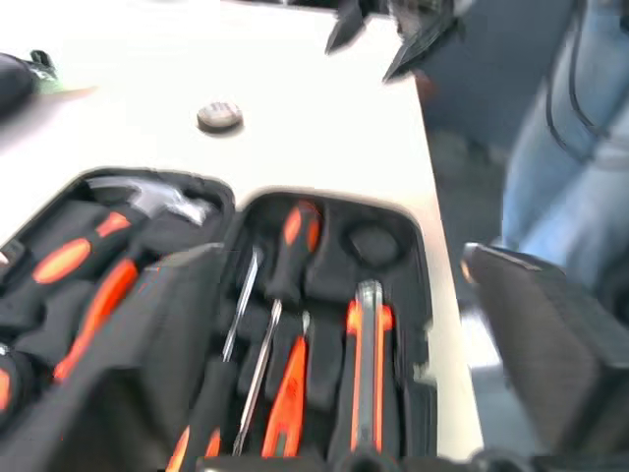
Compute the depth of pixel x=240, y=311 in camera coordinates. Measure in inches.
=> around 9.8 inches
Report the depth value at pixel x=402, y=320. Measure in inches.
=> around 9.8 inches
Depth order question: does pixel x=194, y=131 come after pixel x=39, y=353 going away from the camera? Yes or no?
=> yes
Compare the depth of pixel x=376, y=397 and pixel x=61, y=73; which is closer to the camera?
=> pixel x=376, y=397
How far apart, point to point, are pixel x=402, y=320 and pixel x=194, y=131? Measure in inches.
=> around 11.7 inches
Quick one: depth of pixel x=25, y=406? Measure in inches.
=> around 7.9 inches
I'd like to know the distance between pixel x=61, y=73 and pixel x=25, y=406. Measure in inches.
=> around 16.7 inches
